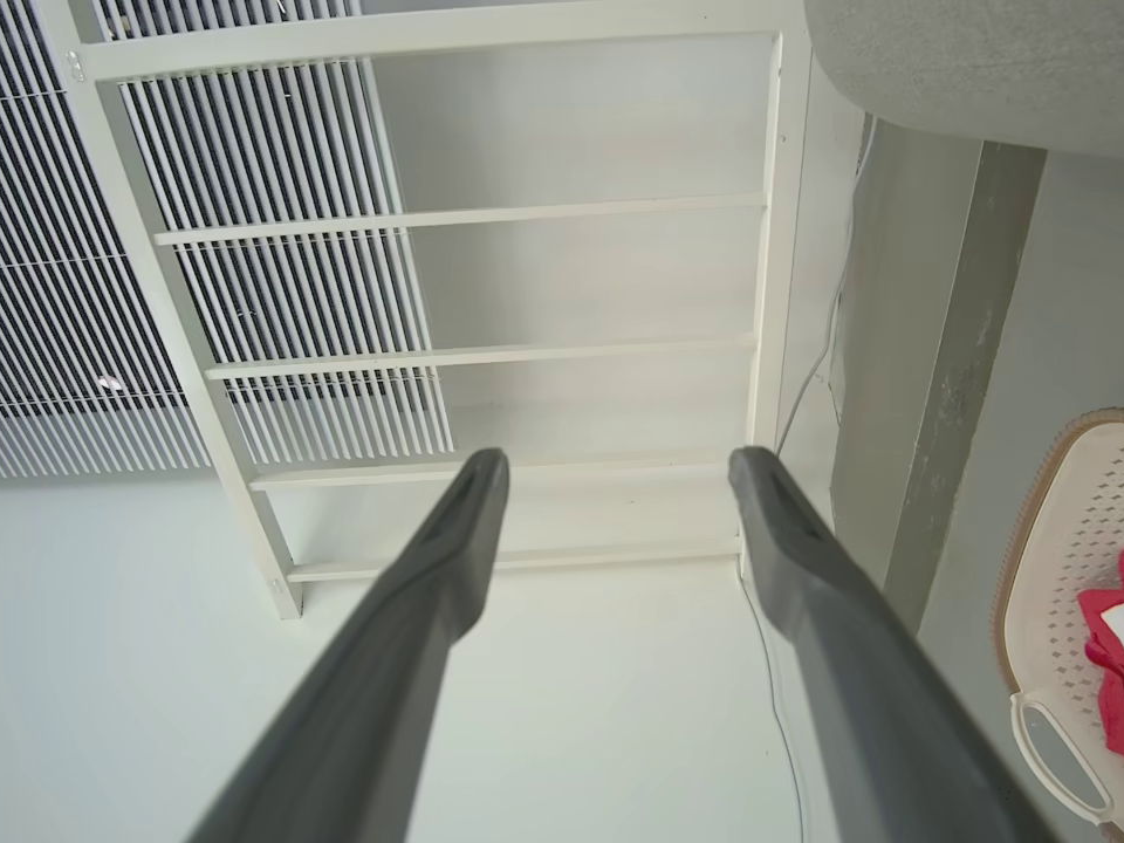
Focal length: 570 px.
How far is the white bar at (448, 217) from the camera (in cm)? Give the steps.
Actual span ≈ 81.9 cm
Edge pixels: (156, 236), (763, 198)
Span in pixels = √((763 − 156)² + (236 − 198)²) = 608 px
Depth = focal length × actual span ÷ span in pixels = 570 × 81.9 ÷ 608 = 76.8 cm
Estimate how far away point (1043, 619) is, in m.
0.504
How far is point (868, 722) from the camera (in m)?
0.064
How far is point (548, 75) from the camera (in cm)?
89.8
